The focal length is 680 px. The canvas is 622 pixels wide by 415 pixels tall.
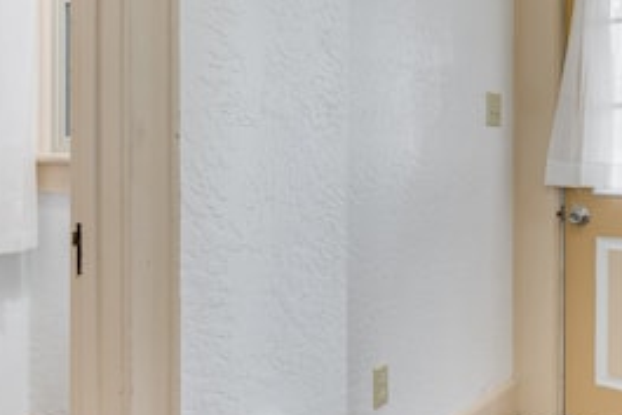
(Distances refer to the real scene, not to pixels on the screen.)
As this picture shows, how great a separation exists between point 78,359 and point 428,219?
1298 mm

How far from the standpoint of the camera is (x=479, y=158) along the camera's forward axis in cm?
244

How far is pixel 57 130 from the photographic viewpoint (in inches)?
85.2

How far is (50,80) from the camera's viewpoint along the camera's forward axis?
2155mm

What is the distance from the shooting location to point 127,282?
3.63 ft

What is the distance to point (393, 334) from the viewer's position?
2.07 metres

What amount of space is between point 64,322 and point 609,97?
77.7 inches

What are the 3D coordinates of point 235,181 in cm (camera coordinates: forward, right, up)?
(127, -14, 5)

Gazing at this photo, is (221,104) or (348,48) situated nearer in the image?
(221,104)

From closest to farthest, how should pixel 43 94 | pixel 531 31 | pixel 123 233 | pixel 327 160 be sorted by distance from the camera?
1. pixel 123 233
2. pixel 327 160
3. pixel 43 94
4. pixel 531 31

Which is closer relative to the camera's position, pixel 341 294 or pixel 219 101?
pixel 219 101

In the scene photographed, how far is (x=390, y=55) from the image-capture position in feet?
6.48

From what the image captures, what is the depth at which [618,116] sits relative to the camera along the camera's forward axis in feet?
8.04

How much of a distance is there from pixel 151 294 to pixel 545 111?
1910 mm

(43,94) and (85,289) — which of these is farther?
(43,94)

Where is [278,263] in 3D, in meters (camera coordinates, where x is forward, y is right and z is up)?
(1.38, -0.07, -0.11)

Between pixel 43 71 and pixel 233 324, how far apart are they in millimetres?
1298

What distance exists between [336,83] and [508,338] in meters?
1.56

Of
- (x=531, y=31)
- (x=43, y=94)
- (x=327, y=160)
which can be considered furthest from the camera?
(x=531, y=31)

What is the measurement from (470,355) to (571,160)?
780 millimetres

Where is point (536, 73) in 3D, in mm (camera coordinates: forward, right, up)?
(2588, 831, 512)

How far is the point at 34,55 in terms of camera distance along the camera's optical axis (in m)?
2.02

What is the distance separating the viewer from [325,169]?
1499 millimetres
